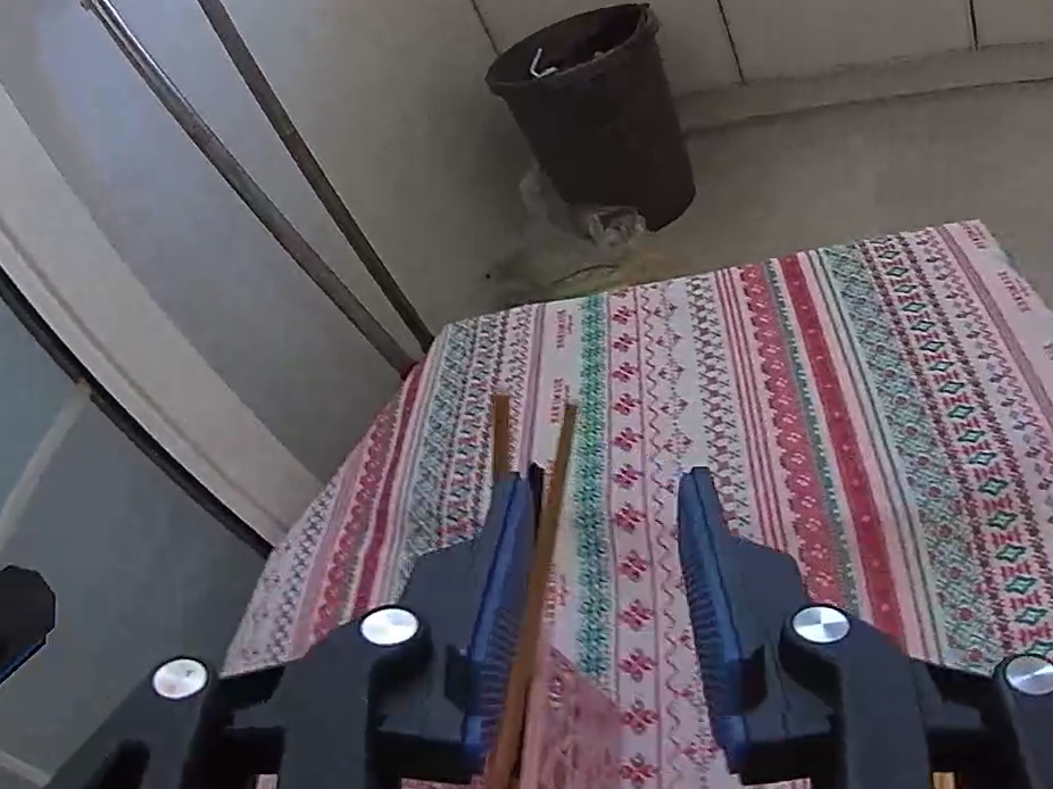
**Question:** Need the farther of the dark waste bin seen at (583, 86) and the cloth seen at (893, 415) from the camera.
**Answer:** The dark waste bin.

